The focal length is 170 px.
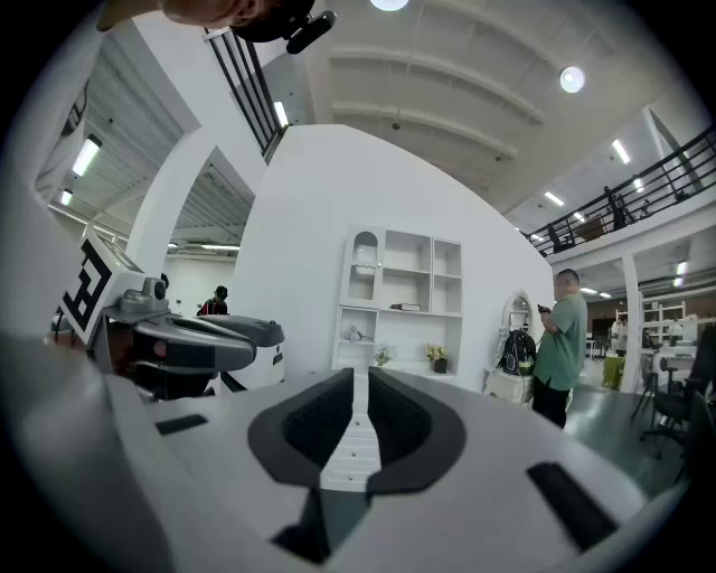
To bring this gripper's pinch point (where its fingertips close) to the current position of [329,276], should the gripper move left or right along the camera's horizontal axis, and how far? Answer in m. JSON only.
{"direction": "left", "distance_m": 0.287}

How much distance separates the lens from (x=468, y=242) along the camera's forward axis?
1661 millimetres

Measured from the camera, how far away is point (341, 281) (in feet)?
4.111

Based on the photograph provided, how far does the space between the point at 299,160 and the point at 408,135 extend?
222.7cm

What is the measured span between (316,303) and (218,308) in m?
0.920

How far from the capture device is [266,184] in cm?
166.2

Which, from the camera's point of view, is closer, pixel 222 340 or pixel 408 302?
pixel 222 340

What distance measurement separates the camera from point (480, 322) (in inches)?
60.44

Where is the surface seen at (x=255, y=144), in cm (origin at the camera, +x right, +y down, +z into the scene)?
(-120.1, -160.3, 138.9)

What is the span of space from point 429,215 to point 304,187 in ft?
4.574

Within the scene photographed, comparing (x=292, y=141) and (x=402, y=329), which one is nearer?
(x=402, y=329)

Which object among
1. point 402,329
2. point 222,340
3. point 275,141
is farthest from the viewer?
point 275,141

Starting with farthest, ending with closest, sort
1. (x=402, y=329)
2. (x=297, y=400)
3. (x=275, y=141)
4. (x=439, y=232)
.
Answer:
(x=275, y=141) > (x=439, y=232) > (x=402, y=329) > (x=297, y=400)

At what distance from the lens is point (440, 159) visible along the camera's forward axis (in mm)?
2649

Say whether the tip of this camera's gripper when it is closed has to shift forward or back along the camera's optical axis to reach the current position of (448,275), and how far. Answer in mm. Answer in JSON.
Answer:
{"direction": "forward", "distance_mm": 1209}

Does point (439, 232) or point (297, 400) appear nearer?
point (297, 400)

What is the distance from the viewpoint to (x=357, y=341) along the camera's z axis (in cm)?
119.6

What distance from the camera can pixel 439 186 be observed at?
5.777 ft

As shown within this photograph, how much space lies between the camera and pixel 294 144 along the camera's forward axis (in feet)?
5.814

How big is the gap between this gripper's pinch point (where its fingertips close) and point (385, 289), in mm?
1435

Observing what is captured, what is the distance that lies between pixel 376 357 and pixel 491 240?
1.883 m

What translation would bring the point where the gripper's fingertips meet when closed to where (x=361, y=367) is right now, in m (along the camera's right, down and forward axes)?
(0.009, 0.627, 1.224)

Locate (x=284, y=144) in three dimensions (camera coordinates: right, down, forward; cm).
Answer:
(-104.1, -191.4, 177.1)

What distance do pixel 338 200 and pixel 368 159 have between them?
0.731 m

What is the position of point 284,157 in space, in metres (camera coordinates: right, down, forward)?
(-0.981, -1.647, 1.734)

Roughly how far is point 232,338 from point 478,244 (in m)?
2.170

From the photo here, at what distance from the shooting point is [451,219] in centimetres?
169.0
